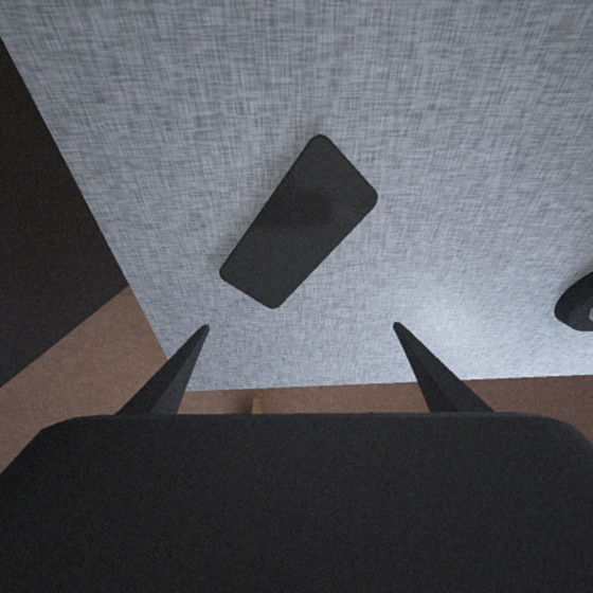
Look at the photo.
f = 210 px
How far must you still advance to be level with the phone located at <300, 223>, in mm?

About 115 mm.

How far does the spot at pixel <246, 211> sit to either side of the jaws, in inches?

1.9 in left.

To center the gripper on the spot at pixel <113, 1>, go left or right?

Left!

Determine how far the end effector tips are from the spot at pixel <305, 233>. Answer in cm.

approx 11.6 cm

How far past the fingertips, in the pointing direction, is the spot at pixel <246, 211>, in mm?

Around 122 mm forward.

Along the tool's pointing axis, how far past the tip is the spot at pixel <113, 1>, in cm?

About 12.2 cm along the axis.

